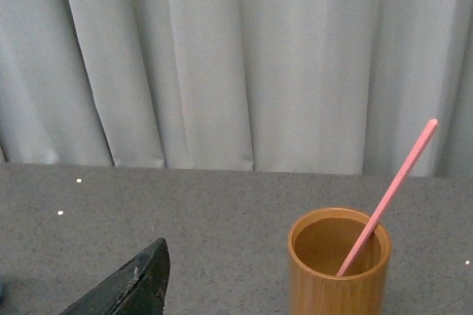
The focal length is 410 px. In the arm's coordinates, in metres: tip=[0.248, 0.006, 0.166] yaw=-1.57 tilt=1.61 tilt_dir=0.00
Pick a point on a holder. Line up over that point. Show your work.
Holder: at (338, 301)
Where the gripper would land: below the picture
Gap right in the picture: about 0.019 m
Gap up in the picture: about 0.139 m
Picture right, in the arm's axes = (cos(yaw), sin(yaw)) = (cos(-1.57), sin(-1.57)) = (0.001, -1.000)
Picture up, in the arm's axes = (-sin(yaw), cos(yaw)) = (1.000, 0.001)
Move = gap right * picture right + gap up * picture up = 0.019 * (0.001, -1.000) + 0.139 * (1.000, 0.001) = (0.139, -0.019) m
New position = tip + move = (0.248, 0.006) + (0.139, -0.019) = (0.387, -0.013) m
Length of the move = sqrt(0.139^2 + (-0.019)^2) = 0.140 m
Lined up already (within 0.02 m)? 0.140 >= 0.02, so no
